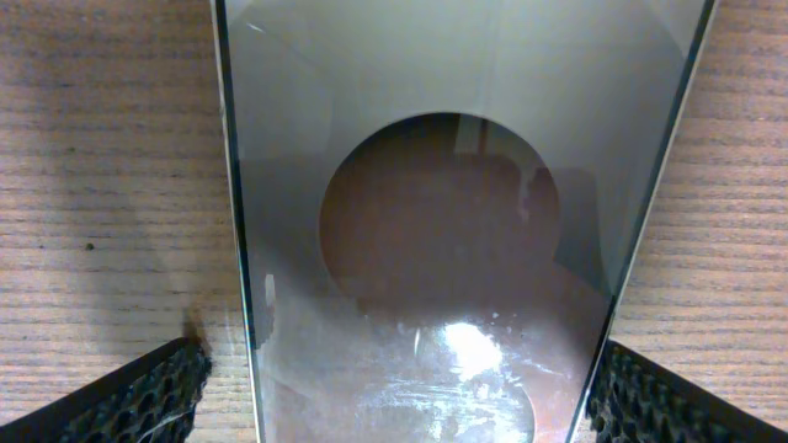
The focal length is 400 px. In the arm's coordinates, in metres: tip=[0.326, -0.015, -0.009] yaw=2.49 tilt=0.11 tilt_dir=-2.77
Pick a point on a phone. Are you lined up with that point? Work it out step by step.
Phone: pixel (450, 128)
Where the gripper would land: (393, 363)
Error right in the image ≈ 0.010 m
Error up in the image ≈ 0.055 m
Image right, in the arm's axes = (cos(yaw), sin(yaw)) = (cos(2.49), sin(2.49)) = (-0.795, 0.606)
Image up, in the arm's axes = (-sin(yaw), cos(yaw)) = (-0.606, -0.795)
Move = error right × image right + error up × image up = 0.010 × (-0.795, 0.606) + 0.055 × (-0.606, -0.795) = (-0.041, -0.038) m
New position = tip + move = (0.326, -0.015) + (-0.041, -0.038) = (0.285, -0.053) m
Distance to move = √((-0.041)² + (-0.038)²) = 0.056 m
Lined up (within 0.02 m)? 0.056 ≥ 0.02, so no
